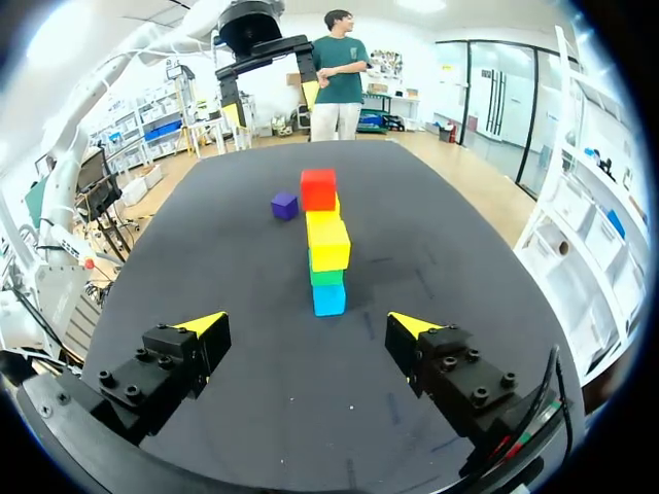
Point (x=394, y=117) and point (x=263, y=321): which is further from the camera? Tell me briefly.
Looks like point (x=394, y=117).
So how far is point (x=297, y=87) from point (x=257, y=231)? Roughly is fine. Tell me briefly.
Around 407 centimetres, point to point.
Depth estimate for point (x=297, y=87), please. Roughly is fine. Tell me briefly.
Close to 329 centimetres.
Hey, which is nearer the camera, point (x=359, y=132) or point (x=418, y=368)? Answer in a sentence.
The closer one is point (x=418, y=368).
